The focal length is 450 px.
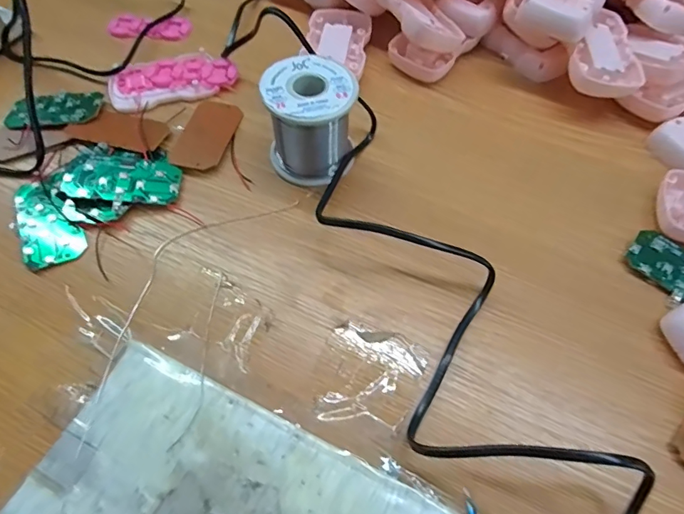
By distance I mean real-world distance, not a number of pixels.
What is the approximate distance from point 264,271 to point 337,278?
4.8 cm

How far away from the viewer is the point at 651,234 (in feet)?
1.003

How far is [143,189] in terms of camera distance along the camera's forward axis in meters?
0.315

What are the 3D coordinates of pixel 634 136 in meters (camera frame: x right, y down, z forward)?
(0.232, -0.096, 0.360)

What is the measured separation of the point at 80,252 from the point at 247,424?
16.5cm

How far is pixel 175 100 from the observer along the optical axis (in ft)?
1.217

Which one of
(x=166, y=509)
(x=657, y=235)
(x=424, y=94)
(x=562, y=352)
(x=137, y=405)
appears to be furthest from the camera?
(x=424, y=94)

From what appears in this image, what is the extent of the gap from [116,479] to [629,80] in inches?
16.91

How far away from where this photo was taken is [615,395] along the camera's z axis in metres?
0.259

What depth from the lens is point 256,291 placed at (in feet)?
0.937

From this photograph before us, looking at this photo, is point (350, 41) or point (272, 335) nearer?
point (272, 335)

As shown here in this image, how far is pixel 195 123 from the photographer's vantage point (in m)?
0.358

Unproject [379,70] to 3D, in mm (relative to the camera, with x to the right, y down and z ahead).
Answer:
(32, -159, 386)

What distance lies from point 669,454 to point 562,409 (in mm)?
56

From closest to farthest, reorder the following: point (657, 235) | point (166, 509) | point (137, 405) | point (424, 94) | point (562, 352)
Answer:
point (166, 509)
point (137, 405)
point (562, 352)
point (657, 235)
point (424, 94)

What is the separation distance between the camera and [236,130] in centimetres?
35.6

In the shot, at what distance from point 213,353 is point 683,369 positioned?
275 mm

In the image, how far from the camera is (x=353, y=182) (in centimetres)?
33.0

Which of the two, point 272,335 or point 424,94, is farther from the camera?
point 424,94

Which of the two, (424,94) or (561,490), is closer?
(561,490)

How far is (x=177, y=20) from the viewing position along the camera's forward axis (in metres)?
0.424

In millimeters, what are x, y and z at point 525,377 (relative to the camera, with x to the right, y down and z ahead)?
(106, 70, 263)
